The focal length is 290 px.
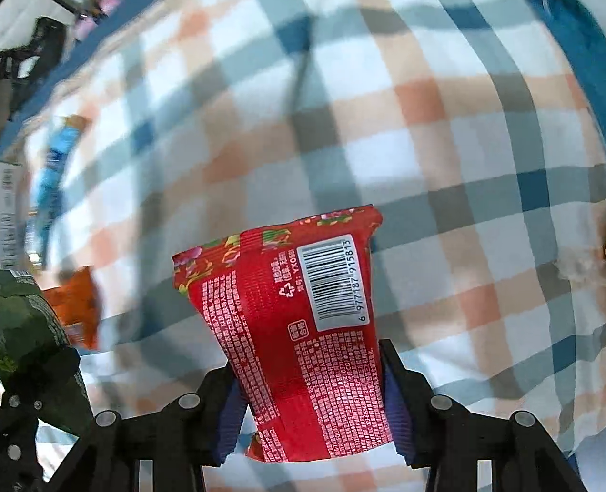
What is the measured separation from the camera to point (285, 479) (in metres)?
0.229

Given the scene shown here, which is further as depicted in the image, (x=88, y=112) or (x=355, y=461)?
(x=88, y=112)

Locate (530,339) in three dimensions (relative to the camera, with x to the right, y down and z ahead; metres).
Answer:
(0.200, 0.078, 0.192)

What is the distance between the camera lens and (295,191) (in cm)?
22.2

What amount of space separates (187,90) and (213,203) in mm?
104

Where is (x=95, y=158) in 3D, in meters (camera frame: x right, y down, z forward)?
(-0.223, -0.099, 0.248)

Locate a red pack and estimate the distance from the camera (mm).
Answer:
[297, 328], 91 mm

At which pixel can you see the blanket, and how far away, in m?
(364, 113), 0.200 m

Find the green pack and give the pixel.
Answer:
(16, 323)

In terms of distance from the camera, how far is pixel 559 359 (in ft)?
0.601

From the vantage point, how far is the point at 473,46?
168 millimetres

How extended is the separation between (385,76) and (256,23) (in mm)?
116

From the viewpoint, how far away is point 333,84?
19.8 cm

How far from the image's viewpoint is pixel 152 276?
0.231 metres

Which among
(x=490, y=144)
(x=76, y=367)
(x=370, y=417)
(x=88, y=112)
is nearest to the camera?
(x=370, y=417)

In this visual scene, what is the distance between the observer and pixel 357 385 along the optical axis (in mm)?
92

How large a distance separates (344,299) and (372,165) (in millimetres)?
146

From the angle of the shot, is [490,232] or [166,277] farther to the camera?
[166,277]

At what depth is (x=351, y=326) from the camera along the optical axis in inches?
3.57

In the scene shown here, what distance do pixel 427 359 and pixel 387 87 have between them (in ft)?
0.710
